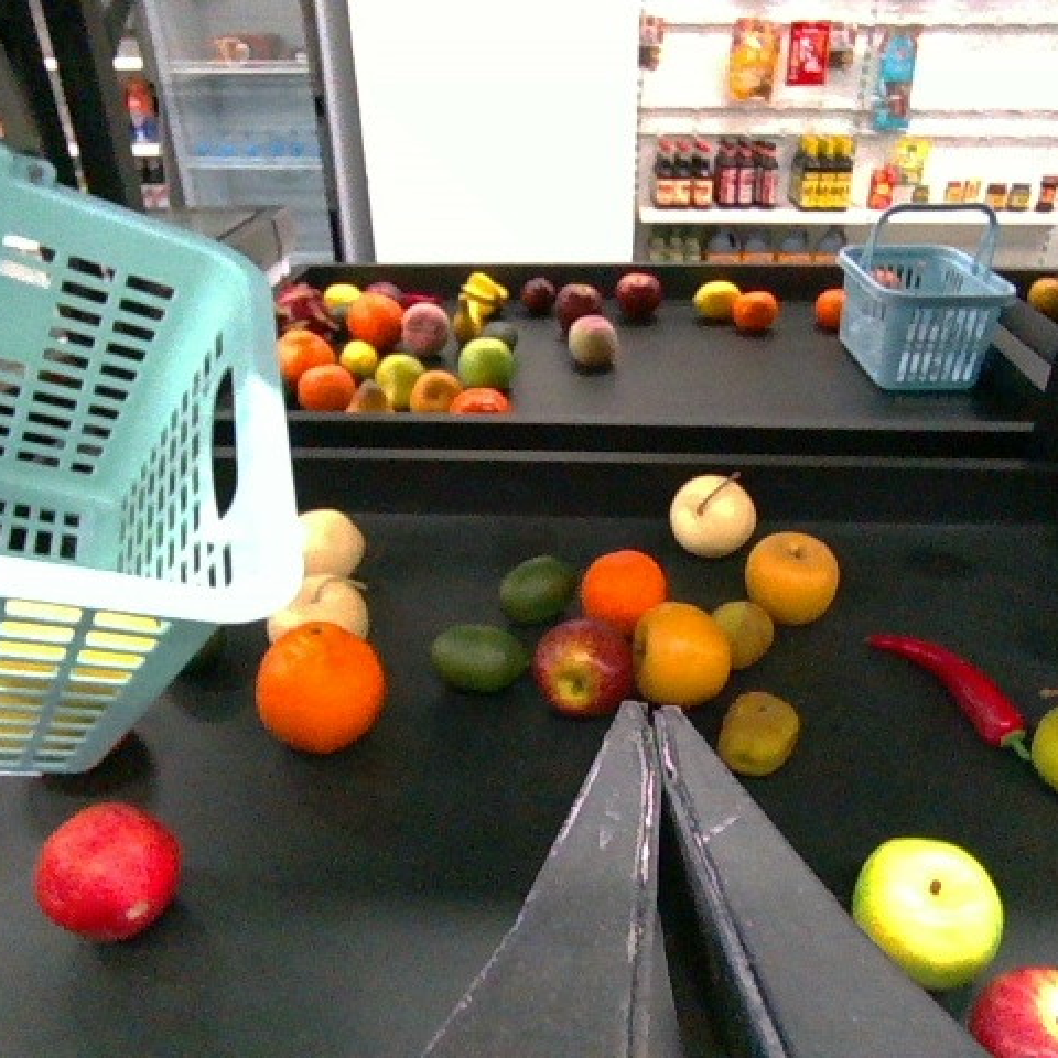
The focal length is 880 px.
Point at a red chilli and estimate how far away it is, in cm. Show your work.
Position in the image: (964, 682)
Edges: (897, 636), (1023, 739)
Apparent span = √((1023 - 897)² + (739 - 636)²) = 163 px
Actual span ≈ 13.9 cm
Depth = focal length · actual span / apparent span = 880 · 13.9 / 163 = 75.0 cm
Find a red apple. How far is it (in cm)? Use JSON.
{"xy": [1039, 1012], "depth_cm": 43.5}
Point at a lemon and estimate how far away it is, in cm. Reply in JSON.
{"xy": [715, 298], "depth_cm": 160.7}
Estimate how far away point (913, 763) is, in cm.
66.8
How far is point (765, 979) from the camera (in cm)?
6.1
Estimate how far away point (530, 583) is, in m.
0.808
